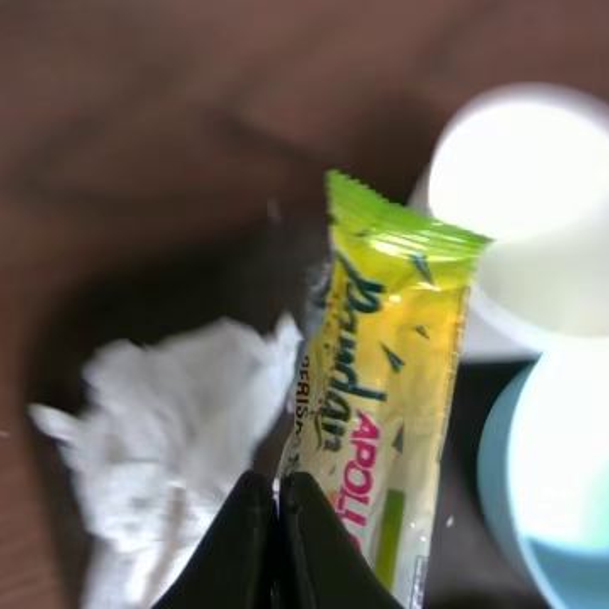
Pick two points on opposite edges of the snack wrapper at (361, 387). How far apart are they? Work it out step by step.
True size ≈ 2.9 cm
Edges: (298, 376), (448, 403)
Size in pixels = √((448 − 298)² + (403 − 376)²) = 152 px
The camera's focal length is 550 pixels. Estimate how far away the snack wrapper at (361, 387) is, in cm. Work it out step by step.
Depth = focal length × true size ÷ size in pixels = 550 × 2.9 ÷ 152 = 10.5 cm
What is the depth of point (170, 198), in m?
0.238
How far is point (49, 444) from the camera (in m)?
0.207
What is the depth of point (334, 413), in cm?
10.2
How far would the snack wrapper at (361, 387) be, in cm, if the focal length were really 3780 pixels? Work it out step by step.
Depth = focal length × true size ÷ size in pixels = 3780 × 2.9 ÷ 152 = 72.1 cm
